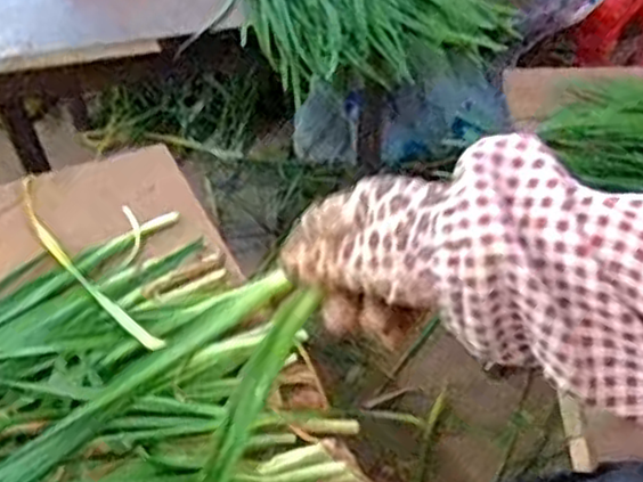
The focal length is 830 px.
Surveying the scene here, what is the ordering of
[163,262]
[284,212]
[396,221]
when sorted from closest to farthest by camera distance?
[396,221] < [163,262] < [284,212]

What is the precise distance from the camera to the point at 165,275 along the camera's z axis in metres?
0.659

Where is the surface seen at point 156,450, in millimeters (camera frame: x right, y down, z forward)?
(-106, 135, 525)

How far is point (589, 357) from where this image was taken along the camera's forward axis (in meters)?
0.346

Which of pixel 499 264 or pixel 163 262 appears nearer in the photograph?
pixel 499 264

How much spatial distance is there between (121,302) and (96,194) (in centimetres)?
18.4

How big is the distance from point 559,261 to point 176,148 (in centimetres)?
112.7

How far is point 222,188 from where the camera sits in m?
1.390

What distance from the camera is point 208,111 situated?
1.464 meters

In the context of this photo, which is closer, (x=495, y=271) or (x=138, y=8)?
(x=495, y=271)

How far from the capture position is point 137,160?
0.812m

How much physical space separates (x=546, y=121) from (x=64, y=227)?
44.2 centimetres

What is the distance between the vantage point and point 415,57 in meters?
0.892

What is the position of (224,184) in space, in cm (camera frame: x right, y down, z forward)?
(-16.5, -9.5, 139.2)

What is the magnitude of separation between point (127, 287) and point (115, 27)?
41.4 centimetres

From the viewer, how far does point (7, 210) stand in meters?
0.771

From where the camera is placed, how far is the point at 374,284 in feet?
1.208

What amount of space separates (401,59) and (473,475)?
0.494 meters

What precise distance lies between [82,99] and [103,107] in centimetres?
3.8

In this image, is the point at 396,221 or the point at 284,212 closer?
the point at 396,221

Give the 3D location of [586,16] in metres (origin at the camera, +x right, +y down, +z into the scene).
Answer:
(0.378, -0.320, 1.209)

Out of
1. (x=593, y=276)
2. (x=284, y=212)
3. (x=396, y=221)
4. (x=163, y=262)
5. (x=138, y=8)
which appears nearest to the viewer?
(x=593, y=276)

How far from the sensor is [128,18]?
0.958 metres
